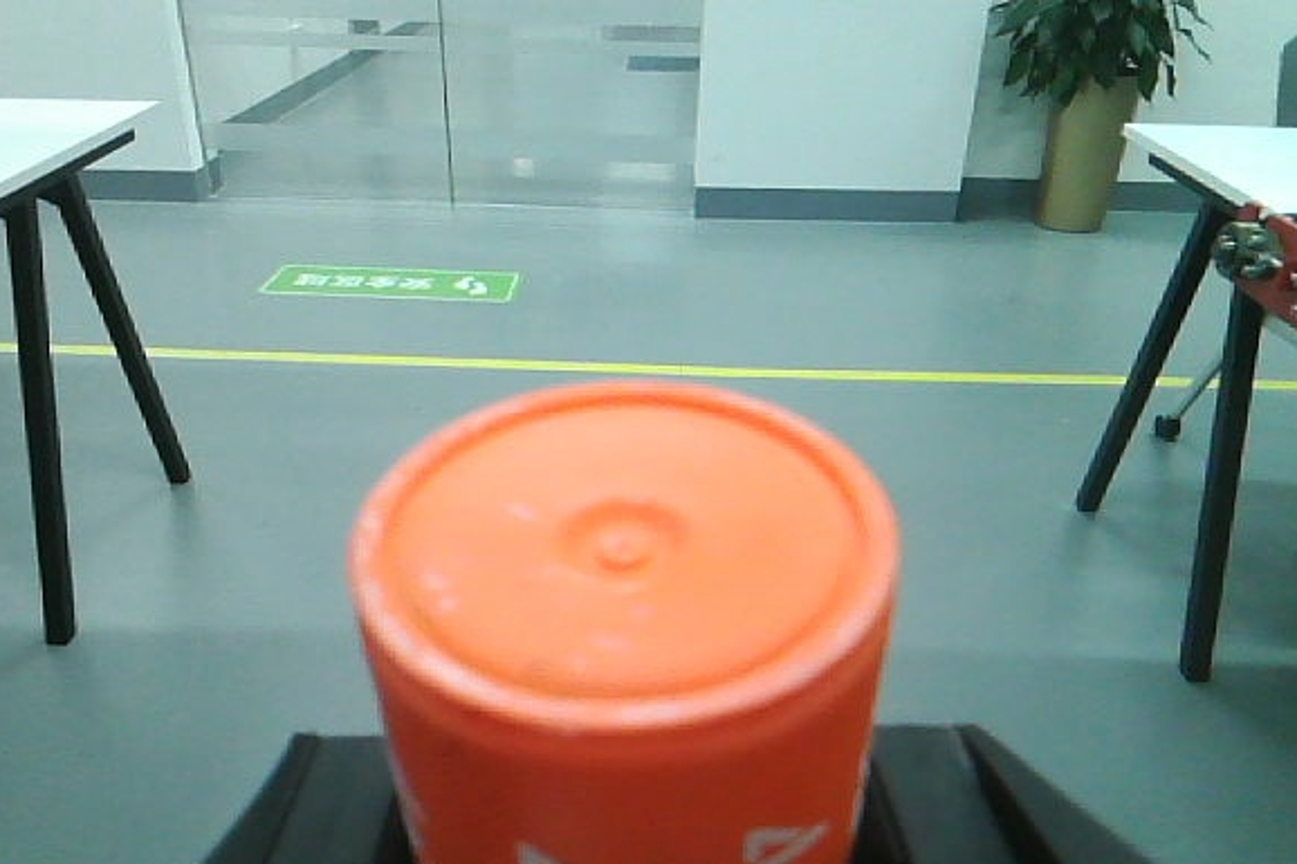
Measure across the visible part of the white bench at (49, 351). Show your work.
Real size ≈ 90.5 cm
Endpoints: (23, 99), (76, 610)
Apparent size = √((76 − 23)² + (610 − 99)²) = 514 px
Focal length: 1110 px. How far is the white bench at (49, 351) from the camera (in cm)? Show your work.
Distance = focal length × real size / apparent size = 1110 × 90.5 / 514 = 195.4 cm
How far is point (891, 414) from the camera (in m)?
2.632
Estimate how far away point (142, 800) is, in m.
1.509
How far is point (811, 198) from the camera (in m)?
3.989
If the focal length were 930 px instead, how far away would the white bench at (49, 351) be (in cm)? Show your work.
Distance = focal length × real size / apparent size = 930 × 90.5 / 514 = 163.7 cm
